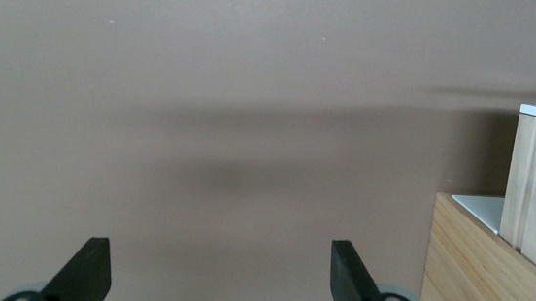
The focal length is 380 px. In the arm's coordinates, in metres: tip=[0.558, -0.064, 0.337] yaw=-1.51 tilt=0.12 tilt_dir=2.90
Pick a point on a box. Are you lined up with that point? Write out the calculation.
Box: pixel (475, 266)
Spot straight below the gripper: (247, 99)
Gap right in the picture ≈ 0.263 m
Gap up in the picture ≈ -0.181 m
Picture right, in the arm's axes = (cos(yaw), sin(yaw)) = (cos(-1.51), sin(-1.51)) = (0.061, -0.998)
Picture up, in the arm's axes = (-sin(yaw), cos(yaw)) = (0.998, 0.061)
Move = gap right × picture right + gap up × picture up = 0.263 × (0.061, -0.998) + (-0.181) × (0.998, 0.061) = (-0.165, -0.274) m
Goal = tip + move = (0.558, -0.064) + (-0.165, -0.274) = (0.393, -0.338) m
Length of the move = √((-0.165)² + (-0.274)²) = 0.320 m
Lined up (within 0.02 m)? 0.320 ≥ 0.02, so no
